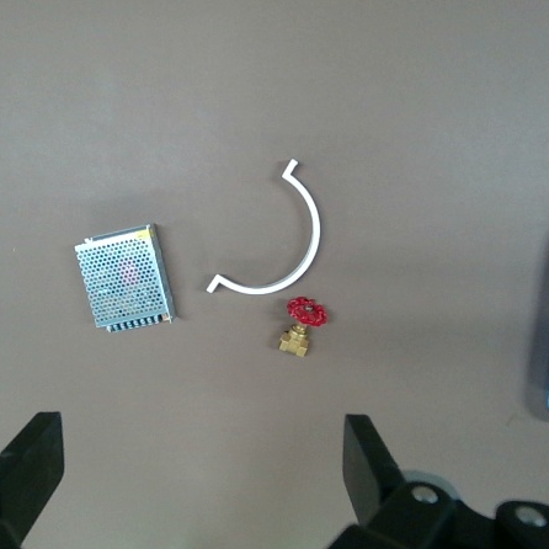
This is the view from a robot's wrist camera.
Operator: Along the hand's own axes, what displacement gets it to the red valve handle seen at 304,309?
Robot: In the end effector's own frame, reaching the red valve handle seen at 304,309 takes a move of 100 mm right, 38 mm down and 434 mm forward.
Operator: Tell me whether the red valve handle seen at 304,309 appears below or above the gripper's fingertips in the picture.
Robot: The red valve handle seen at 304,309 appears above the gripper's fingertips in the picture.
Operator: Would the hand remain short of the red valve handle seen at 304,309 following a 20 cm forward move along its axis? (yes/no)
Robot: Yes.
